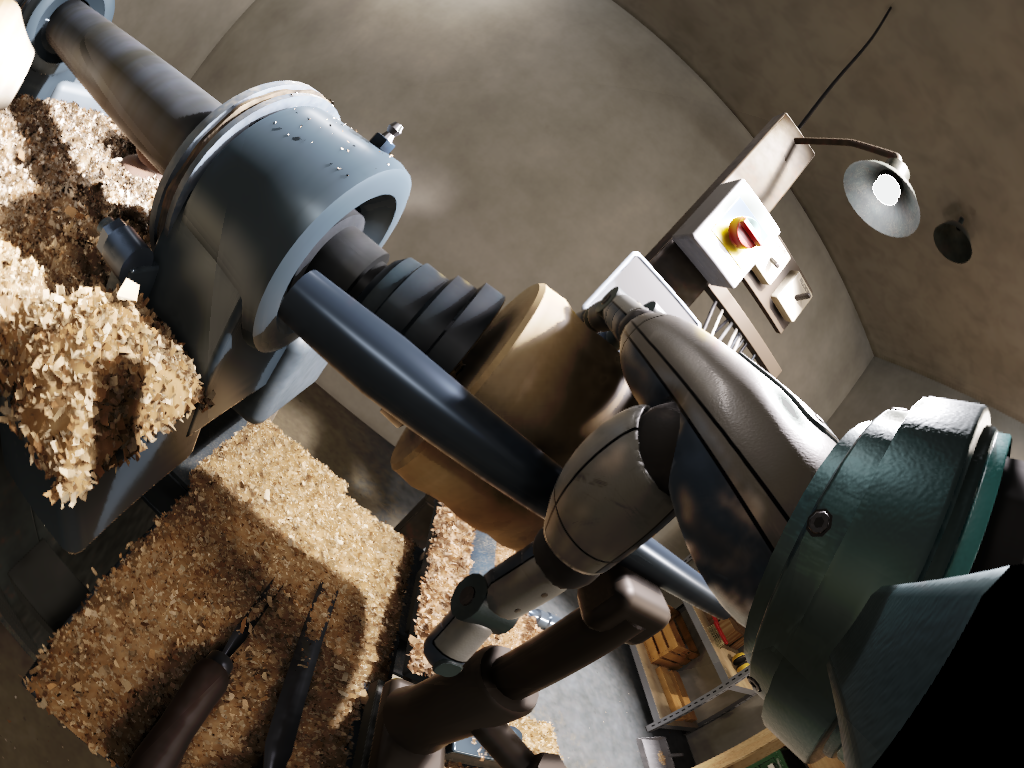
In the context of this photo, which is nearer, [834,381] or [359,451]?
[359,451]

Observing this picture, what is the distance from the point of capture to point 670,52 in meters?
1.433

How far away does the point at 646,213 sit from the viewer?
68.29 inches

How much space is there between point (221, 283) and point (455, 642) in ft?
0.506

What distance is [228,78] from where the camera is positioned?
4.311 ft

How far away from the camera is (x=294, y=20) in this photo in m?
1.243

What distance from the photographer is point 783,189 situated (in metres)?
0.471

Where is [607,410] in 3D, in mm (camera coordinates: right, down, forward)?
(37, 10, 148)

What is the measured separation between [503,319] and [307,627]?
0.789 ft

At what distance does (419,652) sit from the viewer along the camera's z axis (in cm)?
21.2

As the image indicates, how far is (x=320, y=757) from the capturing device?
0.129 meters

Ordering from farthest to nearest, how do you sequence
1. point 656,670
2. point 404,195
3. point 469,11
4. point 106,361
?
point 656,670, point 469,11, point 404,195, point 106,361

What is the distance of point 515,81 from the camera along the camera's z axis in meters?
1.496

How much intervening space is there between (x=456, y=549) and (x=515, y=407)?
0.243 m

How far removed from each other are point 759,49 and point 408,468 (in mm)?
2088

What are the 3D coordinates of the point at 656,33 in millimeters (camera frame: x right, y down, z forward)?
(781, -1895, 1378)

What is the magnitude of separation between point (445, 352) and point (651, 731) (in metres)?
2.316

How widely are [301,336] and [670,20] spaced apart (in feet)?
7.554

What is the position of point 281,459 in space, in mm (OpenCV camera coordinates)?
(-214, 70, 311)

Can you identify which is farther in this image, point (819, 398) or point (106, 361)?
point (819, 398)

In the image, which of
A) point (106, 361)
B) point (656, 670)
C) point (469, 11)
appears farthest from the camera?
point (656, 670)

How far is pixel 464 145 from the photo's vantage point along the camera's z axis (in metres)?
1.598

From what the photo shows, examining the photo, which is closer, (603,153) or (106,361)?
(106,361)
